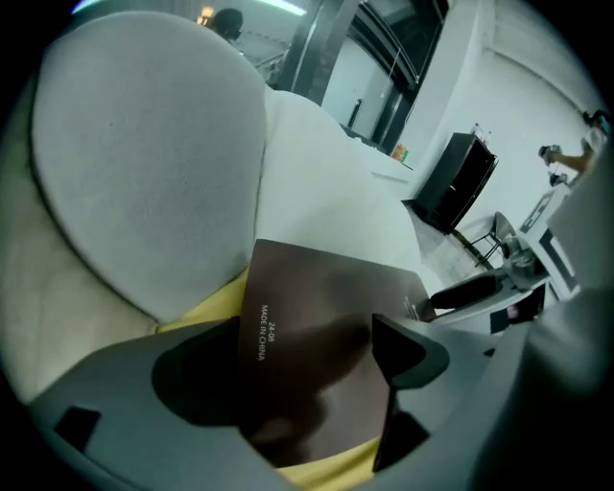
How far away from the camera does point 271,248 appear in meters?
0.124

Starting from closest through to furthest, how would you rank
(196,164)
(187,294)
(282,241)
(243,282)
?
(196,164) → (187,294) → (243,282) → (282,241)

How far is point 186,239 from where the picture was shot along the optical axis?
96 mm

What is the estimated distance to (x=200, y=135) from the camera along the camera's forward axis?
7.7 centimetres

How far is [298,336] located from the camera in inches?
3.21

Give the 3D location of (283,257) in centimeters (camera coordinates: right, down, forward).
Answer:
(-2.1, 0.8, 12.6)

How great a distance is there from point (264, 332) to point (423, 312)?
18.0cm

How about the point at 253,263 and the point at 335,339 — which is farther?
the point at 253,263

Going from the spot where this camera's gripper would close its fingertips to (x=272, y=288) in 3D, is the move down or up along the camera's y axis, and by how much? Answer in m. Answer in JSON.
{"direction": "up", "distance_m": 0.023}

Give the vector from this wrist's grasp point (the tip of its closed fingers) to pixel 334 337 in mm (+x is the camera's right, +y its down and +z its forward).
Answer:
(10, 6, -23)

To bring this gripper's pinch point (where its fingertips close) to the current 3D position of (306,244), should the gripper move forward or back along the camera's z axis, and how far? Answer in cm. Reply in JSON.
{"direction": "forward", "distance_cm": 6.8}

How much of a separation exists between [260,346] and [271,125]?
20.2cm

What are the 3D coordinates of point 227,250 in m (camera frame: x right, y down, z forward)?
(-0.078, 0.003, 0.133)

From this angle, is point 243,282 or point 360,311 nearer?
point 360,311

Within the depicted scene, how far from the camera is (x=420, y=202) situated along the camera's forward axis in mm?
1409

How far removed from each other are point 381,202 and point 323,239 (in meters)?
0.132

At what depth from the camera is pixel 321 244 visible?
18.1 cm

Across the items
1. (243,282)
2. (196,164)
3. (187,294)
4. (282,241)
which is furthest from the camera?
(282,241)

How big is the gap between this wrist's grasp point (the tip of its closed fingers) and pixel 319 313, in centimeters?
1.6

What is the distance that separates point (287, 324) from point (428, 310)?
0.600 ft

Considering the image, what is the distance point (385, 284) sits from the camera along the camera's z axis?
14.5cm

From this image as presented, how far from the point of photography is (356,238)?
192 mm

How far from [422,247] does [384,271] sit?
38.37 inches

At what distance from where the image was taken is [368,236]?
0.654ft

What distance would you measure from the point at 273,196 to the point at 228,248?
0.074 metres

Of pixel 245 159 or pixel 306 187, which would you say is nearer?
pixel 245 159

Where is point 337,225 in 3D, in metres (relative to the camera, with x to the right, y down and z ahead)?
(0.039, -0.029, 0.182)
